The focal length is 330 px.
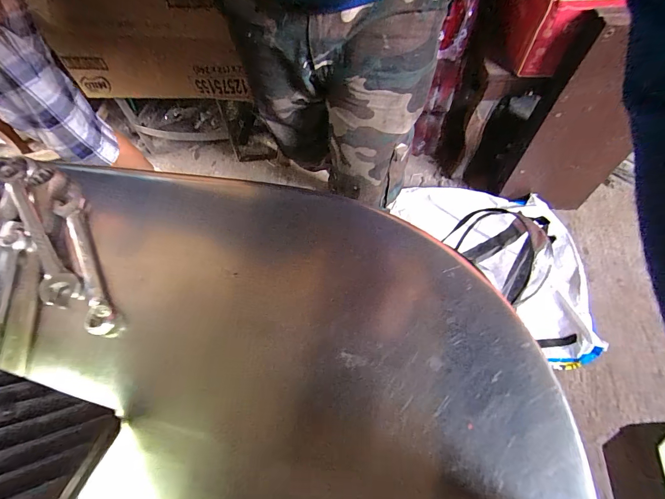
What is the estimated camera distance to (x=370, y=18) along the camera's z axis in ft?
1.47

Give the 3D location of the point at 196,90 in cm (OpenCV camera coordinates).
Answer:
(-42.5, -49.7, 102.1)

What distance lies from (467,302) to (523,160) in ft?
3.14

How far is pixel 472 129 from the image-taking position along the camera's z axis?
1023mm

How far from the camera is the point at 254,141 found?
136.5 centimetres

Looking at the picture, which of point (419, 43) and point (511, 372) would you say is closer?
point (511, 372)

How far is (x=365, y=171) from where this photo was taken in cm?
60.9

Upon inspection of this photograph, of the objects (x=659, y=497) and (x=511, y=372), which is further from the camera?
(x=659, y=497)

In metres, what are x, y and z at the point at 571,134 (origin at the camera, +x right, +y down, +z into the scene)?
(0.671, -0.322, 0.915)

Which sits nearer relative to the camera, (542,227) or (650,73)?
(650,73)

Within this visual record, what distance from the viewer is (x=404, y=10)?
1.448 ft

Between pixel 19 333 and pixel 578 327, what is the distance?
3.910 feet

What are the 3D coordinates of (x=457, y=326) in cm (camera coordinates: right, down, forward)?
(8.7, 5.4, 22.8)

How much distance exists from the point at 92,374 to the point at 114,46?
1.04 meters

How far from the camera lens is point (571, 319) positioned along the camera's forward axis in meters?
0.97

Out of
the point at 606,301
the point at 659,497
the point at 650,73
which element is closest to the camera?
the point at 650,73

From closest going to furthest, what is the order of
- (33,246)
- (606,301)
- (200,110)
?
(33,246) → (606,301) → (200,110)

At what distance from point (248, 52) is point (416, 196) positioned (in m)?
0.77

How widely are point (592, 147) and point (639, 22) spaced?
3.241 ft

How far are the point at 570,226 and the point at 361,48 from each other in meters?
1.04

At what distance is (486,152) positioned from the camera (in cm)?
129.5

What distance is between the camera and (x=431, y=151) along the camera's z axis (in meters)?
1.26

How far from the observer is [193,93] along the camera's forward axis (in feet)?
3.34
